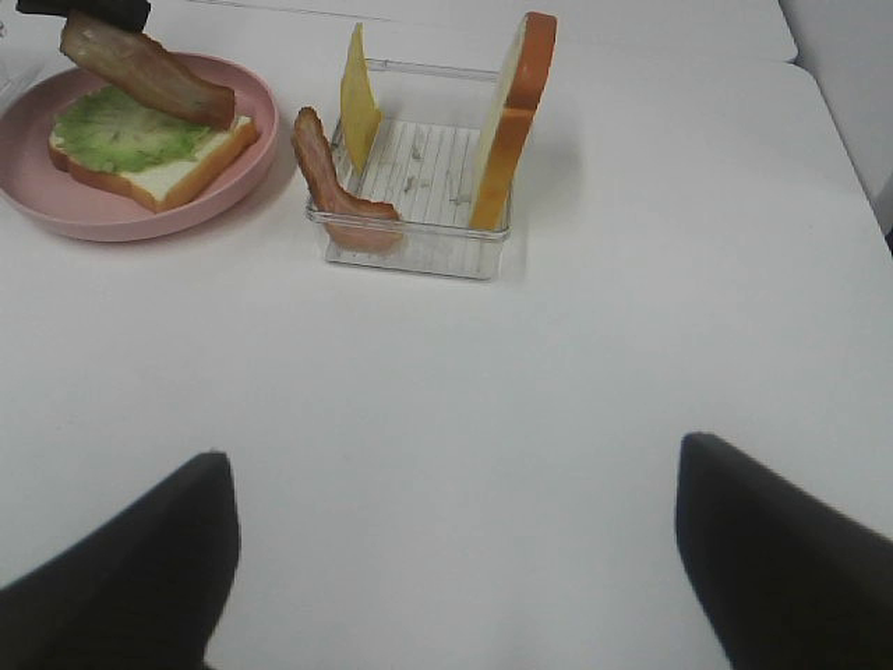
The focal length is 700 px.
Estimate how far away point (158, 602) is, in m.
0.090
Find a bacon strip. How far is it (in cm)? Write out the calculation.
Pixel: (131, 62)
Edges: (133, 96), (163, 47)
Size in pixels = √((163 − 133)² + (96 − 47)²) = 57 px
Actual size ≈ 4.0 cm
Depth = focal length × actual size / size in pixels = 700 × 4.0 / 57 = 49.1 cm
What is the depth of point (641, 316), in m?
0.461
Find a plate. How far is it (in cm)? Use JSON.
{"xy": [70, 208], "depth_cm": 49.7}
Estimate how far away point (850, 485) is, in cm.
38.7
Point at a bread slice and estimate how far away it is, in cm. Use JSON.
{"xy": [528, 59], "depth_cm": 41.7}
